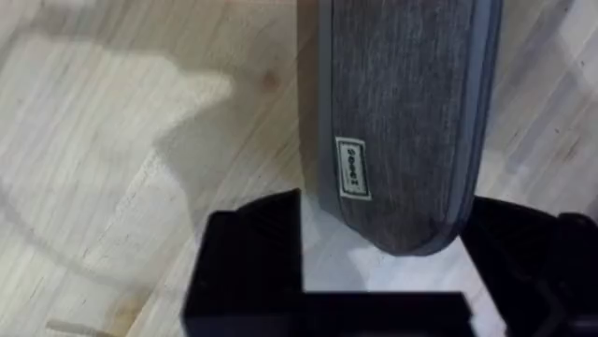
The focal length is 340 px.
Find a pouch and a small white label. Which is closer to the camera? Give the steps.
Pouch: pixel (402, 123), depth: about 17.1 cm
Small white label: pixel (352, 168), depth: about 19.2 cm
Depths: 17.1 < 19.2
Closer: pouch
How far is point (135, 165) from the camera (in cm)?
20.4
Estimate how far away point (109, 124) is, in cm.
19.5
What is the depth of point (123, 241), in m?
0.213
